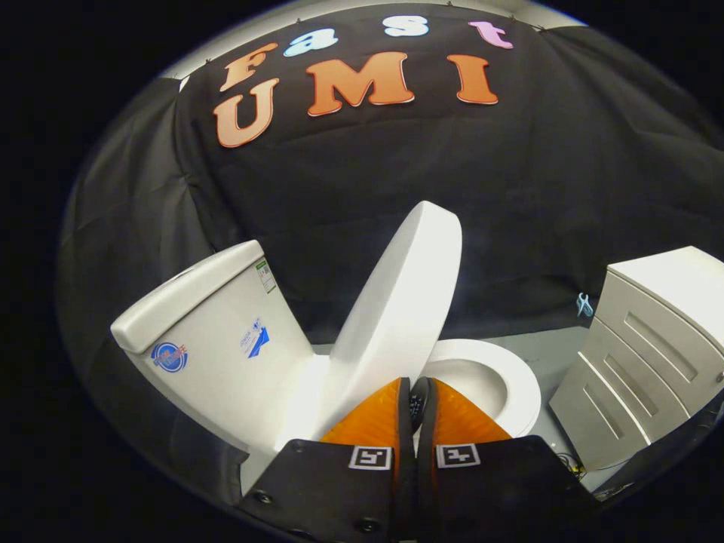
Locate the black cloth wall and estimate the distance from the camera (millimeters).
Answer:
(566, 196), 775 millimeters

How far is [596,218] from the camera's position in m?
0.76

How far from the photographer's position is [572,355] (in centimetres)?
85.4

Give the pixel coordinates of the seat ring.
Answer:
(510,381)

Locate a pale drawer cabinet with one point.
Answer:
(649, 361)

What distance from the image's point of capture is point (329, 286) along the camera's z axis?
1.23 meters

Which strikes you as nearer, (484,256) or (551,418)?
(551,418)

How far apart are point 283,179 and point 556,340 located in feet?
5.73

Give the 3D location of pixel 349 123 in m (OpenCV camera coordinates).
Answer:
(-0.091, -0.681, 0.807)

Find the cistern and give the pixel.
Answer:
[216, 340]

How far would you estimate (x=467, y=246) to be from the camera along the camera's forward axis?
1.02 m

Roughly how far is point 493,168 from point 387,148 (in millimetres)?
453

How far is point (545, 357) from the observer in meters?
0.93

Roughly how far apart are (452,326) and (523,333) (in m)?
0.47

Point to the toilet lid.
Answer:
[401, 302]

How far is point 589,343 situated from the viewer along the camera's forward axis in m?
0.37

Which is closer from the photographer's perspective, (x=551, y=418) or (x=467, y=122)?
(x=551, y=418)

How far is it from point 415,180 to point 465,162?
0.23 meters

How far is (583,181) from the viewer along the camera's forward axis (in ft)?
2.31

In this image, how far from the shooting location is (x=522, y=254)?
3.233 ft

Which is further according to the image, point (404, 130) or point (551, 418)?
point (404, 130)

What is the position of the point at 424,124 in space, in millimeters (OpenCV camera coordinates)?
(210, -680, 774)
